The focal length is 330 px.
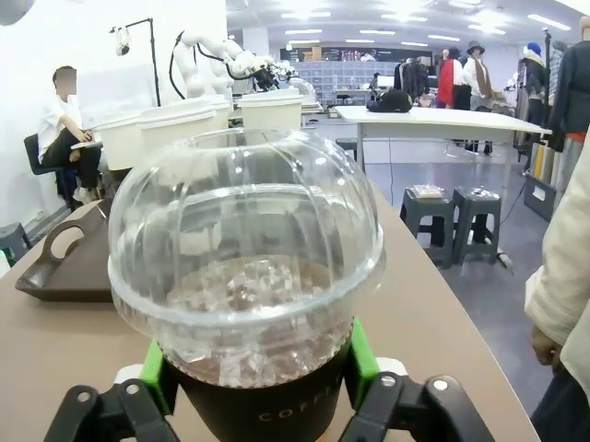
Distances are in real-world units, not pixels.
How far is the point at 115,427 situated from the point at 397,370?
0.091 metres

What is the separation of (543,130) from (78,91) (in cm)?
283.0

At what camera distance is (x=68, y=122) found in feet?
6.920

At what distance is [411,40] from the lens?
4967mm

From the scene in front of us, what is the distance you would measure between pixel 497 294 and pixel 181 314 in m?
1.916

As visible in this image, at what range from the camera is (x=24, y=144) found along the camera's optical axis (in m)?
2.201

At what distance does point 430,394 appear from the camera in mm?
83

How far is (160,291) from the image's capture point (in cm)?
8.1

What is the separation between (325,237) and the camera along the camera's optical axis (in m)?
0.087

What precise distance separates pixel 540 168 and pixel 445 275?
1637 millimetres

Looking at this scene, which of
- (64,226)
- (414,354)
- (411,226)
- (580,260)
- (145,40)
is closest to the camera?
(414,354)

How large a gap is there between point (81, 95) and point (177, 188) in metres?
2.319

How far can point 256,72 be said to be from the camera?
202.8 cm

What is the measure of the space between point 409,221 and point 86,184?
8.885 ft

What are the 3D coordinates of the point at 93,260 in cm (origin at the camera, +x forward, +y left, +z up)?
(38.6, 26.8, -4.0)

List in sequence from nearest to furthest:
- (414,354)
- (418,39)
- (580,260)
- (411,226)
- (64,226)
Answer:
1. (414,354)
2. (580,260)
3. (64,226)
4. (411,226)
5. (418,39)

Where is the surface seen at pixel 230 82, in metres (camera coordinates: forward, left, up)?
(2.323, 0.494, 1.111)

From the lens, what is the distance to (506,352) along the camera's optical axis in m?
1.213

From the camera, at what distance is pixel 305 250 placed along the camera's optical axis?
0.086 metres

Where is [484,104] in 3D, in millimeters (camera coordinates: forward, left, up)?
(3939, -2649, 1756)

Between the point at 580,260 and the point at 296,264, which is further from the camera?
the point at 580,260

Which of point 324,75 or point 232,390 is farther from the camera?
point 324,75

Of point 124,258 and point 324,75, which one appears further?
point 324,75
